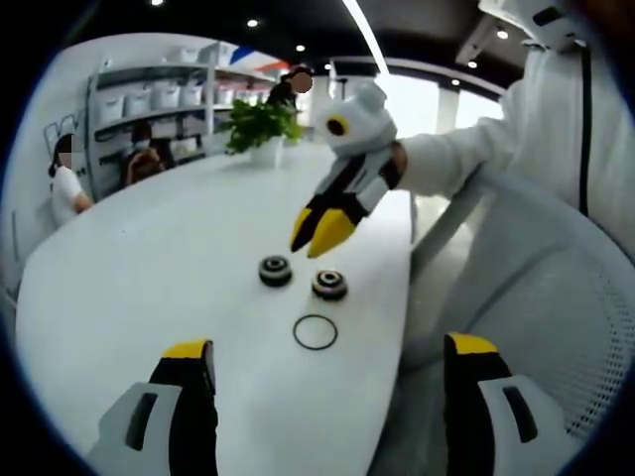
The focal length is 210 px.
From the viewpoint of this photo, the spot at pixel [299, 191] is 21.5 inches away.
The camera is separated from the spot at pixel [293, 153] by 46.6 inches.
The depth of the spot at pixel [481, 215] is 8.7 inches.
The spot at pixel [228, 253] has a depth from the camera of 11.7 inches.
